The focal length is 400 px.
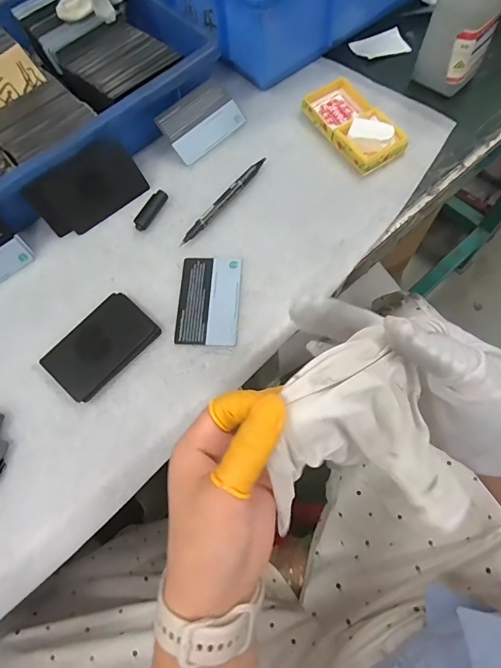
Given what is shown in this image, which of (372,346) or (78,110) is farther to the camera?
(78,110)

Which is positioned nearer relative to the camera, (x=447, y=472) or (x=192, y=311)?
(x=447, y=472)

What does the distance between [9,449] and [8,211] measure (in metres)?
0.20

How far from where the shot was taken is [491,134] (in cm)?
40.6

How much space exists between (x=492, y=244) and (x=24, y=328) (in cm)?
122.9

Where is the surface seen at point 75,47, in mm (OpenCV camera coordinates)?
(-179, -293, 409)

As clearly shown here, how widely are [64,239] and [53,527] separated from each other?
253mm

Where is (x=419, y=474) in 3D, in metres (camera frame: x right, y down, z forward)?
(0.088, 0.073, 0.208)

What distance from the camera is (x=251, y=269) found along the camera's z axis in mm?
362

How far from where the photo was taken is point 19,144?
35.8cm

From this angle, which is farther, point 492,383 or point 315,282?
point 315,282

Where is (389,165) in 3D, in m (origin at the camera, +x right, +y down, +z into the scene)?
(0.138, -0.167, 0.397)

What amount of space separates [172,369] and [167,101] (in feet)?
0.86

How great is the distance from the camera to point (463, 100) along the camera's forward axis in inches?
16.73

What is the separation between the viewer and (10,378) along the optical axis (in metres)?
0.33

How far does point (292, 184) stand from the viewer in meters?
0.39

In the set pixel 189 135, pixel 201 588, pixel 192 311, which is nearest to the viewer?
pixel 201 588

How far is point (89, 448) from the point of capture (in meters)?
0.31

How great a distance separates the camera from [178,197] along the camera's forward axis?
1.297ft

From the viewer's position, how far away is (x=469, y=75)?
41.4cm

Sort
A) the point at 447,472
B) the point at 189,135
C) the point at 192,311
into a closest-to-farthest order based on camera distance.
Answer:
the point at 447,472
the point at 192,311
the point at 189,135

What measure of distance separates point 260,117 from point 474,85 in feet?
0.77

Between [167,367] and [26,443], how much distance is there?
123 millimetres
